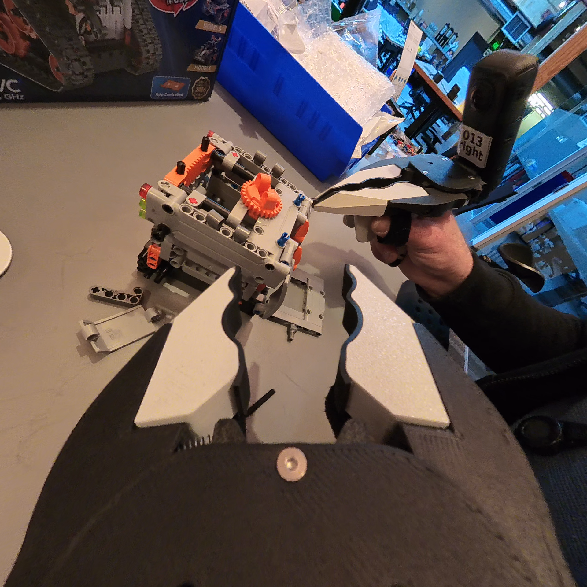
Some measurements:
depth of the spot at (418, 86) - 2199 millimetres
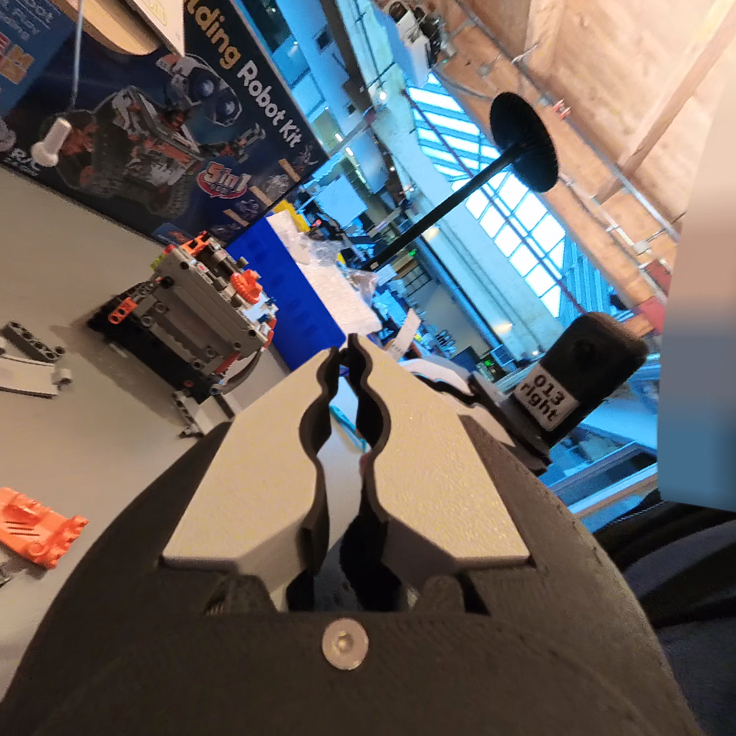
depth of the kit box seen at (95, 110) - 304 millimetres
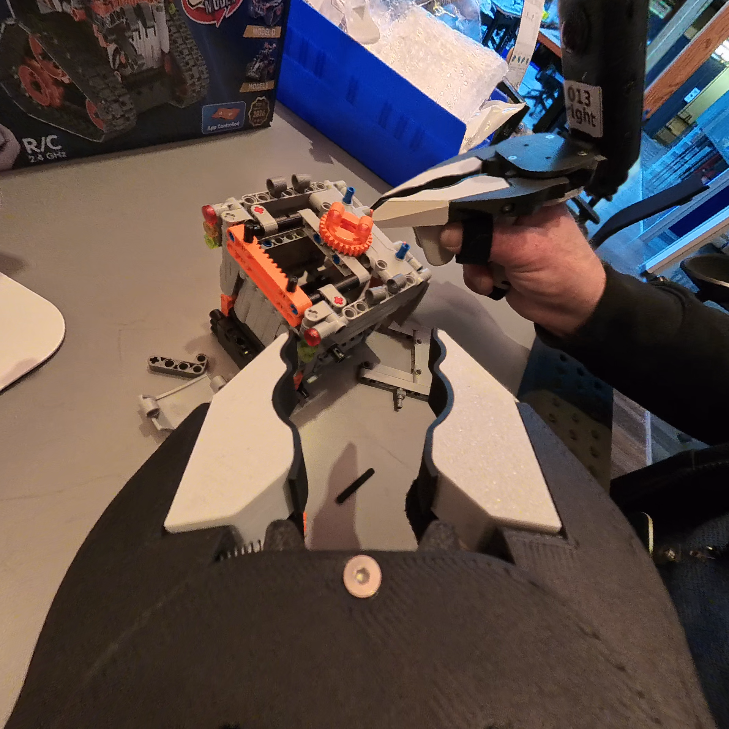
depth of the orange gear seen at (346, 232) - 165 millimetres
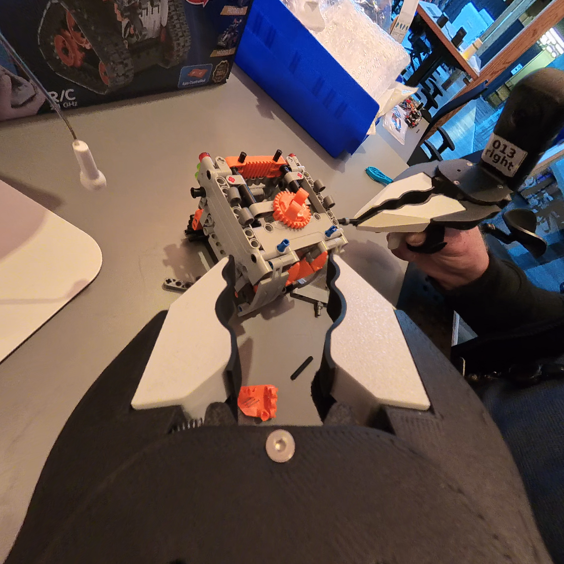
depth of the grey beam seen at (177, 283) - 206 millimetres
